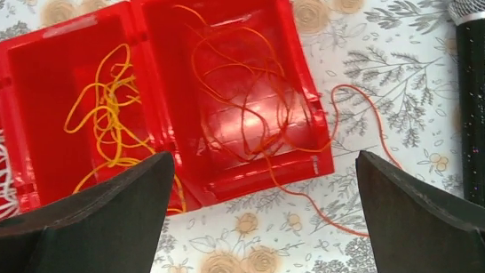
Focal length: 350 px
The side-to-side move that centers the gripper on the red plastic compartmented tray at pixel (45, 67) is 20.1 centimeters left.
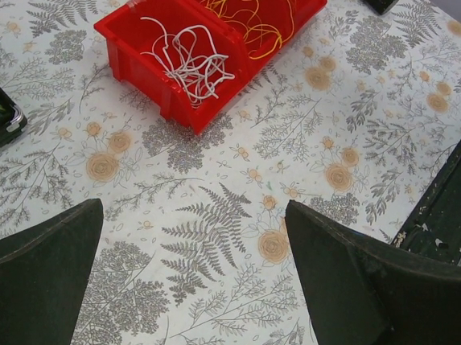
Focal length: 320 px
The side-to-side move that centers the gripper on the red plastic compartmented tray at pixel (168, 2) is 4.0 centimeters left.
